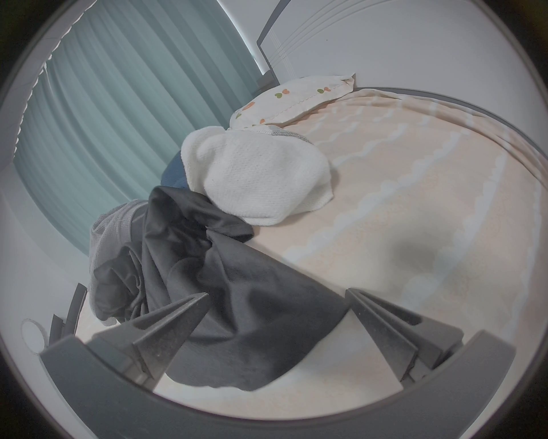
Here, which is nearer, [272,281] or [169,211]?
[272,281]

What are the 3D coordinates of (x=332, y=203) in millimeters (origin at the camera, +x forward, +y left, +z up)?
(140, -59, 16)

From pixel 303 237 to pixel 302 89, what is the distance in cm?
45.8

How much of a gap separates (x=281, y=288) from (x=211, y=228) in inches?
3.57

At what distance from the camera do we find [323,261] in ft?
0.36

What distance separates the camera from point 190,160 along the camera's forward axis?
117mm

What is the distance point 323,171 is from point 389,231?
7.7 centimetres

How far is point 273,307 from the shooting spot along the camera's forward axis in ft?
0.29

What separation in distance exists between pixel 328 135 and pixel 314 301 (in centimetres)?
27.0

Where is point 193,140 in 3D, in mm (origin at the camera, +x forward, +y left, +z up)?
(113, 72, 71)

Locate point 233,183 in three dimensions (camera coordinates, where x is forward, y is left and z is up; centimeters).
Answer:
(12.7, 3.6, 3.2)

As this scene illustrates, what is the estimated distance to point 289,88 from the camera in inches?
13.92

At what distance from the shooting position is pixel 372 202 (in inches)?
4.69

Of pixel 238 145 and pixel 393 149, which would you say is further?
pixel 393 149

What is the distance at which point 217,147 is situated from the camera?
121mm

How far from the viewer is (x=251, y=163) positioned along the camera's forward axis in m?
0.12

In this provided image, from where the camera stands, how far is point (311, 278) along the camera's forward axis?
0.323ft

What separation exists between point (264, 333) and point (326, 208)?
0.12m

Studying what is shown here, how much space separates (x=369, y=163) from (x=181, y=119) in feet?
4.53

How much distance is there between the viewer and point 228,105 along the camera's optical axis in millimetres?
1012

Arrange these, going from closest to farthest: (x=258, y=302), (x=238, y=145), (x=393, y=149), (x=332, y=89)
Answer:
(x=258, y=302), (x=238, y=145), (x=393, y=149), (x=332, y=89)

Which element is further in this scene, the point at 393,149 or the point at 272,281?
the point at 393,149

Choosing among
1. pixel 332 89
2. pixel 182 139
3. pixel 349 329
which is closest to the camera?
pixel 349 329
